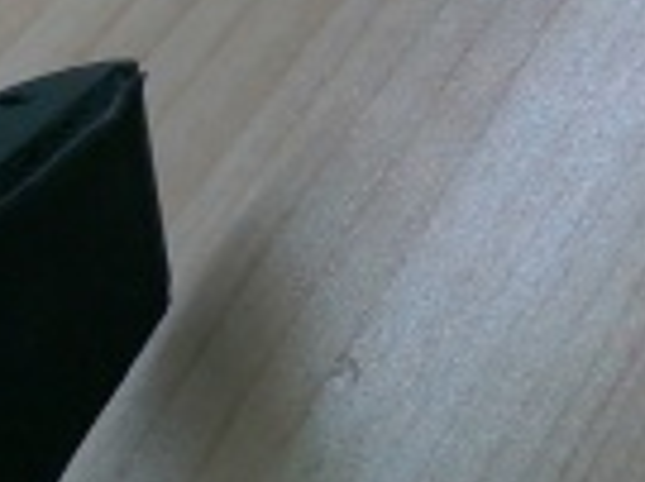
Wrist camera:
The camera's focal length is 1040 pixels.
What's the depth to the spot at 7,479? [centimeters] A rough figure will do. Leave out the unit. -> 8
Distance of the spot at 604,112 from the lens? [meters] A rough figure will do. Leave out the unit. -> 0.11
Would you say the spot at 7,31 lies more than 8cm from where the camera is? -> Yes.
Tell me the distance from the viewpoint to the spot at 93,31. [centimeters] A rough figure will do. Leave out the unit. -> 13
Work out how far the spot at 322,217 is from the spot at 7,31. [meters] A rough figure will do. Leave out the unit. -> 0.05
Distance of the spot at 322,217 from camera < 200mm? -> Yes.
